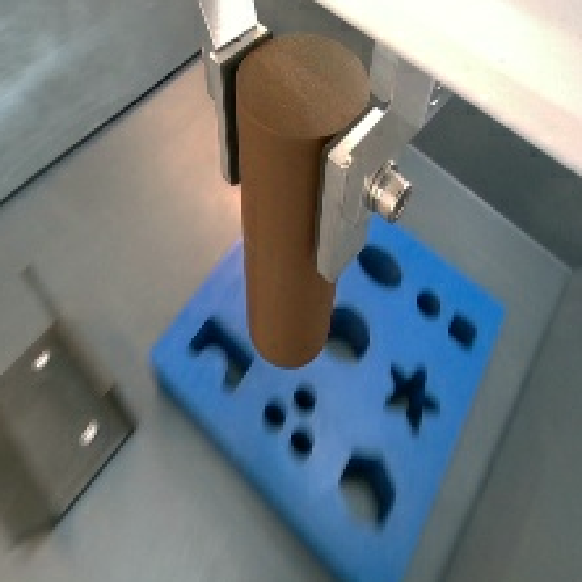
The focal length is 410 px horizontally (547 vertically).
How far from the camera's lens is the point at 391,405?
0.383 metres

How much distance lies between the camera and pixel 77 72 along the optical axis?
48.5cm

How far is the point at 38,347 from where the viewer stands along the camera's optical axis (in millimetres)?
376

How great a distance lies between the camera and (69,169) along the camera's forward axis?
47.7 centimetres

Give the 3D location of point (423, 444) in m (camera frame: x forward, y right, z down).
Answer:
(0.326, 0.103, 0.090)

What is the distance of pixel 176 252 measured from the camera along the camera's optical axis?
440 mm

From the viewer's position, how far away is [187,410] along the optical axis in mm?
346

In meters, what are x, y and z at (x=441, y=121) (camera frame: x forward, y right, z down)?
(0.491, 0.179, -0.151)

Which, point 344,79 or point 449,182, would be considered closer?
point 344,79

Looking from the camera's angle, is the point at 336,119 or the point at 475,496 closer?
the point at 336,119

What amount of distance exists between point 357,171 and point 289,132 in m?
0.020

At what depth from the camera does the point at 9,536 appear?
287 mm

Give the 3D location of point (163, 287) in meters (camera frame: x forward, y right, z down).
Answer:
(0.422, -0.133, -0.003)

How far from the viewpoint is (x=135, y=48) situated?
524mm

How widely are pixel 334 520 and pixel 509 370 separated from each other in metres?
0.228

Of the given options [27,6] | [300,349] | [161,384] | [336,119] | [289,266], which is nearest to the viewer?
[336,119]

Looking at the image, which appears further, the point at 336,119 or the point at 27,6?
the point at 27,6

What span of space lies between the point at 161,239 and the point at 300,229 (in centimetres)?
35.0

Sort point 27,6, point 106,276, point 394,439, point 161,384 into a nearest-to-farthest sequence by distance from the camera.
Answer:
point 394,439
point 161,384
point 106,276
point 27,6

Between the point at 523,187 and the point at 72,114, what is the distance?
1.749 feet

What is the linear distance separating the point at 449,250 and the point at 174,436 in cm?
33.0

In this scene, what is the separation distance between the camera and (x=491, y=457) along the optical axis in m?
0.378

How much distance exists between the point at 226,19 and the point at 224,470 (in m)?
0.296
